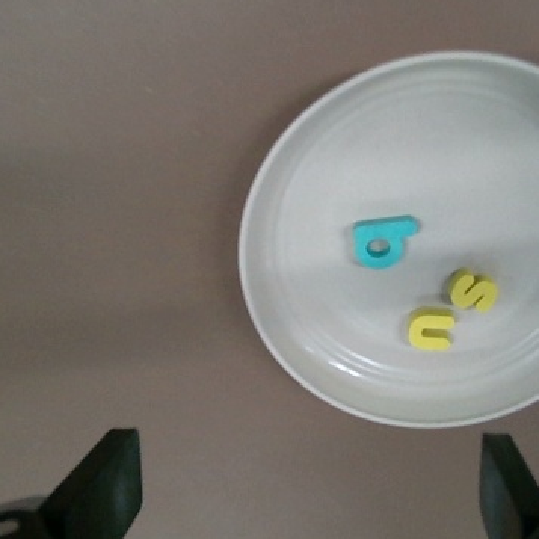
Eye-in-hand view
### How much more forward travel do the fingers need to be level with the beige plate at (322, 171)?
0.131 metres

